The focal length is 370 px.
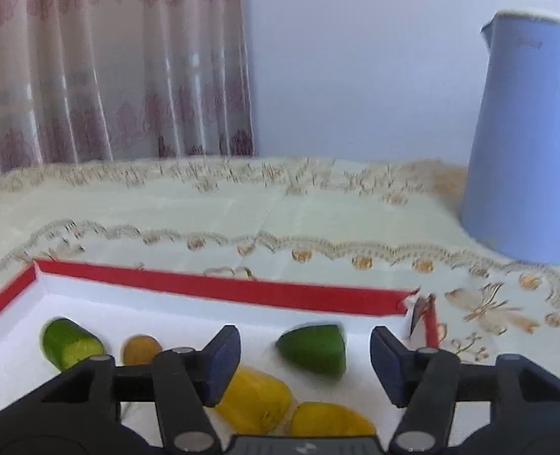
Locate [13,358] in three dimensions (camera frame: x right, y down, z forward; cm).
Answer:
(-20.4, 9.6, 22.0)

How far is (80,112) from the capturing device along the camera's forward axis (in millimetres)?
919

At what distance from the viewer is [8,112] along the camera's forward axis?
0.755m

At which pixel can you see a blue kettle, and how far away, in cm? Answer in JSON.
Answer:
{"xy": [554, 137], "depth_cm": 25.4}

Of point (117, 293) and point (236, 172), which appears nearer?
point (117, 293)

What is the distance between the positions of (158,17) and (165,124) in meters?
0.345

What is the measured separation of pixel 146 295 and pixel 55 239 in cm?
21.4

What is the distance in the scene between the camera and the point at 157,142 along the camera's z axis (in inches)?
44.44

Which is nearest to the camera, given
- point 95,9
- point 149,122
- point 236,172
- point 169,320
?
point 169,320

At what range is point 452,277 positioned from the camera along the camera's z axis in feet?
0.942

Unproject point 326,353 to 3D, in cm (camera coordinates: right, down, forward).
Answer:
(2.5, 7.0, 20.0)

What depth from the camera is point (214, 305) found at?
0.826 ft

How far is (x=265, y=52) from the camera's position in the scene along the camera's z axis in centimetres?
117.6

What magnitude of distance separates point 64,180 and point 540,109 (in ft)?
2.210

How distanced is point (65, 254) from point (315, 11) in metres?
1.003

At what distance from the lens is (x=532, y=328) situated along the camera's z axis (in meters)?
0.222

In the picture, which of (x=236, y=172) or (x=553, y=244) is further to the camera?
(x=236, y=172)

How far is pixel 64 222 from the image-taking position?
0.429m
